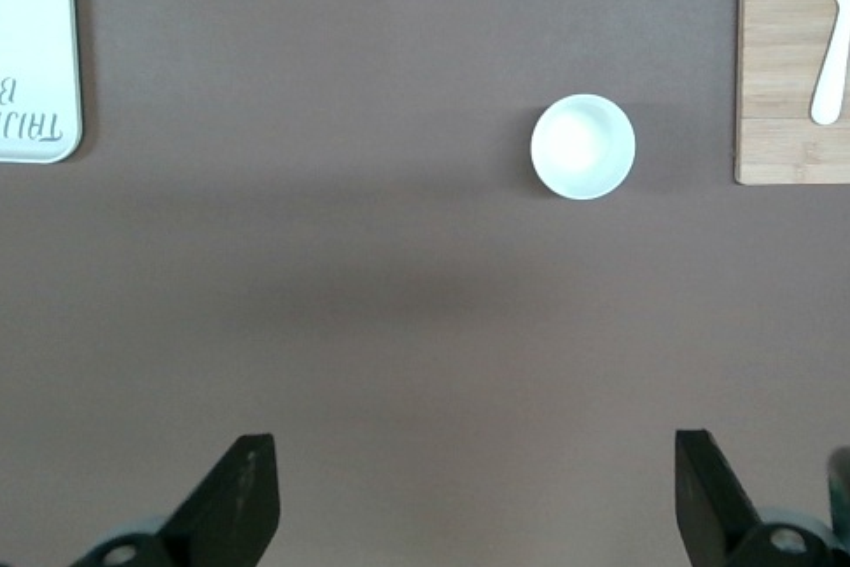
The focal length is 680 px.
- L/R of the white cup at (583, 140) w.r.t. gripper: Right.
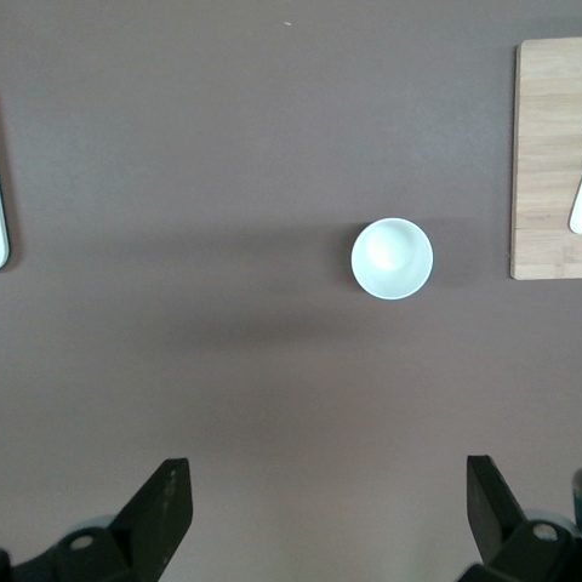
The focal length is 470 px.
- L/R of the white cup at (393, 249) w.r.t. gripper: Right.
